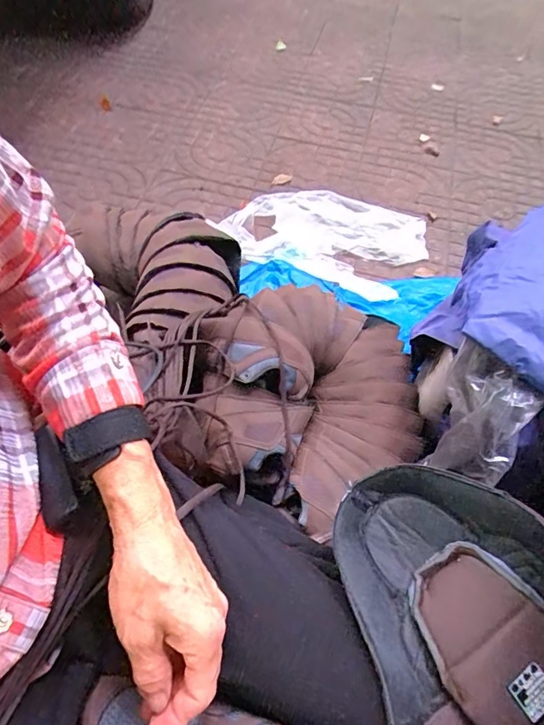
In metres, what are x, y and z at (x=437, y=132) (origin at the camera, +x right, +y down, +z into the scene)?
(0.534, -0.741, 1.489)

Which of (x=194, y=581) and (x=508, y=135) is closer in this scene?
(x=194, y=581)

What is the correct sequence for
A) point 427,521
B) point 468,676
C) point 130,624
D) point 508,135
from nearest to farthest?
point 130,624
point 468,676
point 427,521
point 508,135

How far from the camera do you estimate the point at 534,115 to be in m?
1.556

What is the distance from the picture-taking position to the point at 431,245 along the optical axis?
115.0 centimetres

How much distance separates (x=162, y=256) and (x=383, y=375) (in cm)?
41.4

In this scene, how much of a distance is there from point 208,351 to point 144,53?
1430 mm

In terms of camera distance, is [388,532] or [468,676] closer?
[468,676]

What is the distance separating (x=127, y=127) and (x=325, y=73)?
2.095 ft

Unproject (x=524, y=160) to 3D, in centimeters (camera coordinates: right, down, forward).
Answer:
(76.9, -61.6, 140.7)

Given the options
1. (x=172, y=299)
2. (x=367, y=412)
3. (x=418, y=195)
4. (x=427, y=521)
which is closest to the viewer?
(x=427, y=521)

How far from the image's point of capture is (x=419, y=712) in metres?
0.312

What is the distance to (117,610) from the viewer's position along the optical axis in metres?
0.265

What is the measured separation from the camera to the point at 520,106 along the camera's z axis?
1557mm

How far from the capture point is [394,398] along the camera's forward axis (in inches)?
27.06

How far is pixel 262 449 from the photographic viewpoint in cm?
60.7

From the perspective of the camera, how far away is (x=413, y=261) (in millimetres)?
1093

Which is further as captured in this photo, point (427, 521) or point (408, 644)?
point (427, 521)

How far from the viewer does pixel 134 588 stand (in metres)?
0.265

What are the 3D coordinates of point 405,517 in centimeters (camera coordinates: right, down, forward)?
(11.0, 12.7, 37.9)

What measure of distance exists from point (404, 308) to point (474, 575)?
2.393 ft

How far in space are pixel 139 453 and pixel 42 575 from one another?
0.103m

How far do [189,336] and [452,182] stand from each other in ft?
3.450
